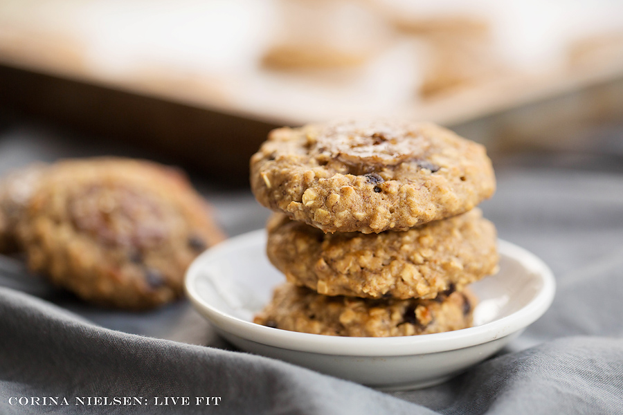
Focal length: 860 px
From end to end, how long is the cookie near (x=371, y=174) (inches)? A rough figure will do. 3 inches
What's the z-distance of the cookie near (x=371, y=174) from the camera (inches)? A rough figure will do. 9 inches
